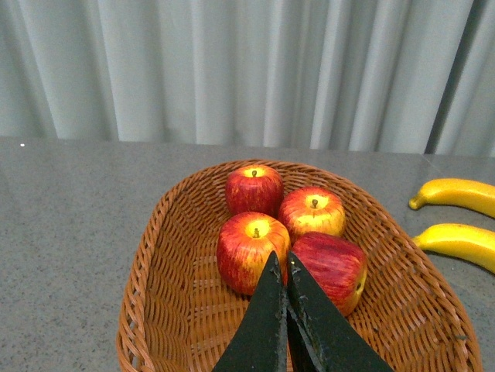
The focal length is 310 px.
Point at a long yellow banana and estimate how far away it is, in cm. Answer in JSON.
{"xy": [469, 243], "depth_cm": 34.2}
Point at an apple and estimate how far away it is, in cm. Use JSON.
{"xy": [250, 235], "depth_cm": 27.2}
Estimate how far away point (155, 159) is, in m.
0.57
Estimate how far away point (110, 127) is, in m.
0.68
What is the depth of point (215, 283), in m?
0.30
